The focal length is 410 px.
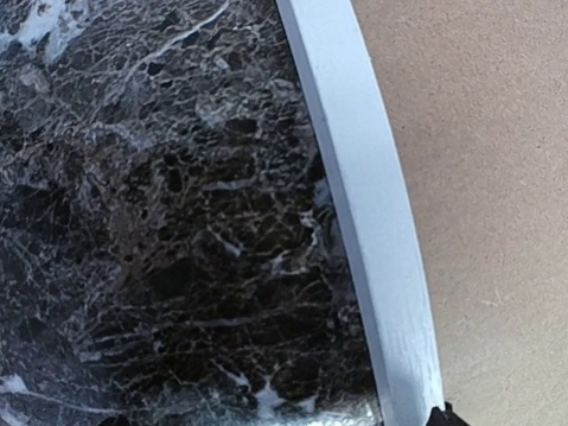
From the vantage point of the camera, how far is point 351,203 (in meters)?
0.104

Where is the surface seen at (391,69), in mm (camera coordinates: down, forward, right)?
(-39, 104, 29)

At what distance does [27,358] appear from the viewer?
0.325ft

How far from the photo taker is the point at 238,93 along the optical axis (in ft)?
0.342

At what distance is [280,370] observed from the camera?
109mm

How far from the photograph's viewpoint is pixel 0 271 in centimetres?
9.7

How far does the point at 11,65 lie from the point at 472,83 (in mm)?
135

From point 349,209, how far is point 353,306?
0.027 m

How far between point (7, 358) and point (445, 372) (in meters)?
0.131

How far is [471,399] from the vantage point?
107 millimetres

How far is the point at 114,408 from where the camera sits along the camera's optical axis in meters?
0.103

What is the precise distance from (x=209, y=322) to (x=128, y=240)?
0.031 metres

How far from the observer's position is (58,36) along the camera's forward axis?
97mm

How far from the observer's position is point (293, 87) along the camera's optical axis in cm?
10.6

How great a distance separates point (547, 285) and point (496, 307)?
0.022 meters

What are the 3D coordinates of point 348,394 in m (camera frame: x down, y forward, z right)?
(0.053, 0.111, 0.019)

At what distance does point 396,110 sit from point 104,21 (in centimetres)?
8.5

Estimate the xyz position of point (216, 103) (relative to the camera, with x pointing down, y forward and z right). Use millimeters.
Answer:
(-29, 104, -18)
